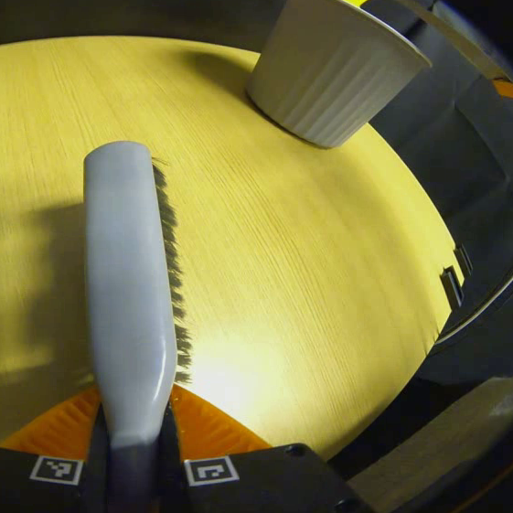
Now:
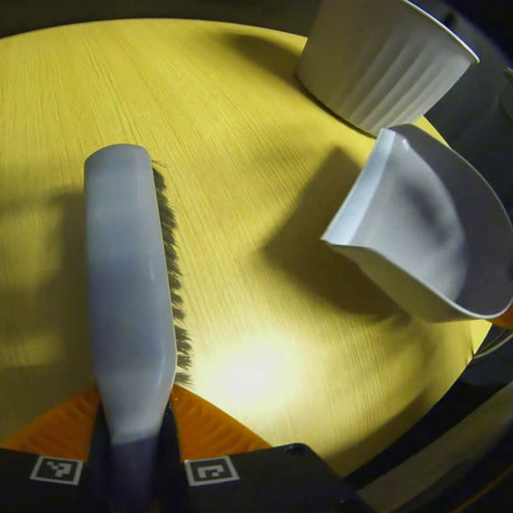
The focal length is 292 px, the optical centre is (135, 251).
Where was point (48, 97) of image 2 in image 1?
[16, 109]
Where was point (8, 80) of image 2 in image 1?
out of view
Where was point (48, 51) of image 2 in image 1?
[16, 65]
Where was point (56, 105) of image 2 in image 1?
[23, 117]
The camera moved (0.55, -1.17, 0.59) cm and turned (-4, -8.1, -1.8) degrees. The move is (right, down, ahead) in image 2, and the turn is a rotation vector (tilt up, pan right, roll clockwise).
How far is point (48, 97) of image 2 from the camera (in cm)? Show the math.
Same point in image 1: (16, 109)
Lens distortion: too large to triangulate
Estimated depth ≈ 25.1 cm
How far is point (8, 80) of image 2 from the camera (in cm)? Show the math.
Same point in image 1: out of view, so can't triangulate
Estimated depth ≈ 26.6 cm
